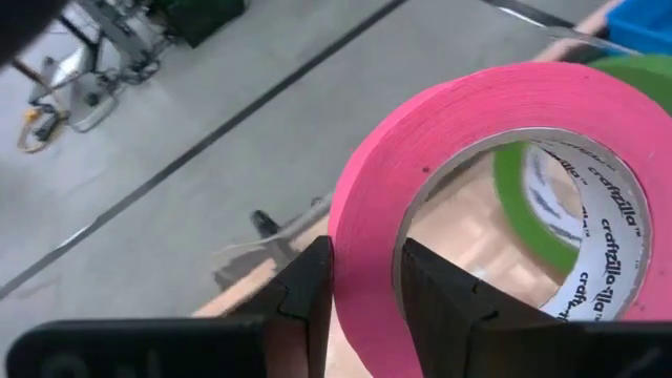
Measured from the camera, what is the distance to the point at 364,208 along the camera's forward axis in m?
0.10

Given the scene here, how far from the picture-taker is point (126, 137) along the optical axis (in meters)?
2.03

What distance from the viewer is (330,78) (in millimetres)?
1671

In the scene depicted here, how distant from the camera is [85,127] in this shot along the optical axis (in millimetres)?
2263

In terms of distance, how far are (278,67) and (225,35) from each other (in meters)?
0.67

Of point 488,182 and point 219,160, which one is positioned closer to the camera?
point 488,182

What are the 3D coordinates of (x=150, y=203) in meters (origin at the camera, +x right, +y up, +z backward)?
(-0.924, -0.054, -1.666)

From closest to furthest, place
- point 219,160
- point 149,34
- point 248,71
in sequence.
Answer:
point 219,160, point 248,71, point 149,34

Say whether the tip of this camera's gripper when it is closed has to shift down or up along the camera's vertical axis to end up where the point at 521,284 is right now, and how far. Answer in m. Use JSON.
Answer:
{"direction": "down", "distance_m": 0.041}

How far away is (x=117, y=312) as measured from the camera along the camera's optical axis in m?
1.41

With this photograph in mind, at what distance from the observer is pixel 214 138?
175.5cm

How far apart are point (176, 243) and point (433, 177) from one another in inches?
62.45

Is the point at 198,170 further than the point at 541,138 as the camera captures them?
Yes

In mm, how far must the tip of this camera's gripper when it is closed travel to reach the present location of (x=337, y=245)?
16

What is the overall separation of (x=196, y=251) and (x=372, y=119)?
929 mm

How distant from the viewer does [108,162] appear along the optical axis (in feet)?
6.43

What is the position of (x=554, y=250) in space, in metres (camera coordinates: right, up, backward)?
(0.132, -0.035, -0.205)

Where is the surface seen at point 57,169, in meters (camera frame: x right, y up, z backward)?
(-1.758, 0.142, -2.103)

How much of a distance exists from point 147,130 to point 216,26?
0.89 m

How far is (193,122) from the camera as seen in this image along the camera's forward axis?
187.3 centimetres

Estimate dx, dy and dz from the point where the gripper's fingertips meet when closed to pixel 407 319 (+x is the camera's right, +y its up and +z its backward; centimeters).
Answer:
(0.9, -1.6, 1.5)

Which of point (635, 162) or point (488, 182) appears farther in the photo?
point (488, 182)

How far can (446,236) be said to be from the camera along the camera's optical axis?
0.25 m

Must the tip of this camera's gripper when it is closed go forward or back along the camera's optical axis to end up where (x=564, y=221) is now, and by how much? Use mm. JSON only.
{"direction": "forward", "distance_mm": 92}

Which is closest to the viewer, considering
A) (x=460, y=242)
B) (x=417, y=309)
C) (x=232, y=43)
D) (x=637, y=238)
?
(x=417, y=309)

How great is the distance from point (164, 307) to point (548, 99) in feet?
5.03

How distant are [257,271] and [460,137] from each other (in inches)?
7.89
